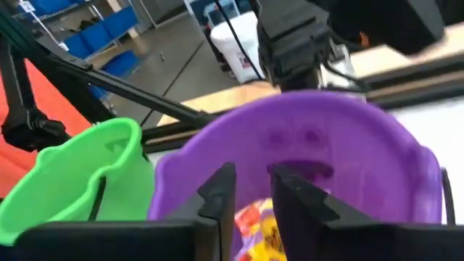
Q: how far is the hand from the bucket at x=52, y=196 at the finger tips
I need it in inches.
A: 12.5
